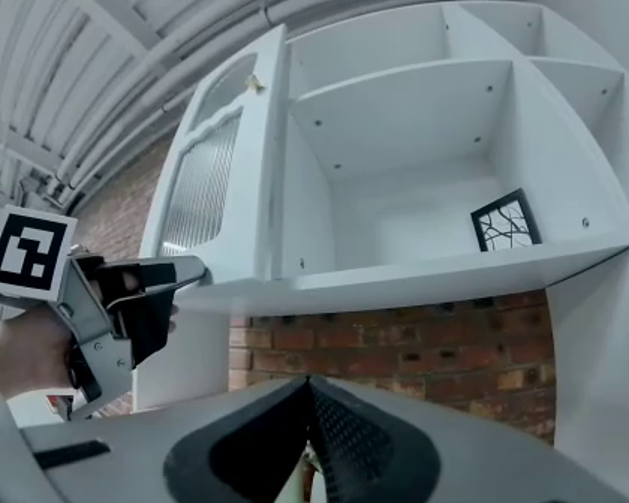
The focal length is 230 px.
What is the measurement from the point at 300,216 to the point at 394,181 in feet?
0.925

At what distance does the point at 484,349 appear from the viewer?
363 millimetres

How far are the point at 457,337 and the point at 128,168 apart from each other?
2.186 metres

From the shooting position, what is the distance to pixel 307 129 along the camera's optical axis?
397mm

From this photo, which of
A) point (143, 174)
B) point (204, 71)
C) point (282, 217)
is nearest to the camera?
point (282, 217)

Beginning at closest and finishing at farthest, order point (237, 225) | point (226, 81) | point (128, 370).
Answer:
1. point (128, 370)
2. point (237, 225)
3. point (226, 81)

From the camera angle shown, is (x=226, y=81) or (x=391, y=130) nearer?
(x=391, y=130)

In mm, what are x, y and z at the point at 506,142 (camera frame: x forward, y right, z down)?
(331, 363, -209)

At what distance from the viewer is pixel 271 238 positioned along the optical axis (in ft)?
0.796

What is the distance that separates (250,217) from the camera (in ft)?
0.756

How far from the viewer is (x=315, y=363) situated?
481 millimetres

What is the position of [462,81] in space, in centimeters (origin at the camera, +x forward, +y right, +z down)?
(28.7, 24.2, -28.3)

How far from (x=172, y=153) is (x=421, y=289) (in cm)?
52.9

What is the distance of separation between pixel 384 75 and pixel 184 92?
1.370 metres

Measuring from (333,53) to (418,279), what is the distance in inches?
24.79

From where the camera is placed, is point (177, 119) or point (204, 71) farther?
point (177, 119)

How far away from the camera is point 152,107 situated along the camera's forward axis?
3.624ft

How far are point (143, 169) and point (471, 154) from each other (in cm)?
173.0

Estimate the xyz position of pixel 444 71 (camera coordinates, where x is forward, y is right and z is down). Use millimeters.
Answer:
(276, 203, -287)

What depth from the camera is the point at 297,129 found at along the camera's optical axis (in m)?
0.381

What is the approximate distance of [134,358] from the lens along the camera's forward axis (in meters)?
0.172

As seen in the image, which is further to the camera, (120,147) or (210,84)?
(120,147)

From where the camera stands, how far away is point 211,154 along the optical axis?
13.87 inches
